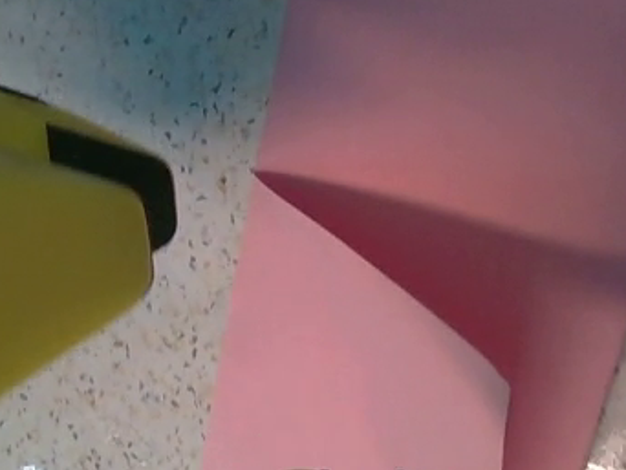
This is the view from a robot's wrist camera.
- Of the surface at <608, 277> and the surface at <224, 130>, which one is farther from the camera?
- the surface at <224, 130>
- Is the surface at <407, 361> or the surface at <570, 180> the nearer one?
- the surface at <570, 180>
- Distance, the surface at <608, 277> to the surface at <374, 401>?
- 2.4 in
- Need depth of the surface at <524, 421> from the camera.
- 5.7 in
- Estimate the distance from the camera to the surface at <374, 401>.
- 6.5 in
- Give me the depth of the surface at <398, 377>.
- 6.4 in
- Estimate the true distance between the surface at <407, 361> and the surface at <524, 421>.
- 1.1 in
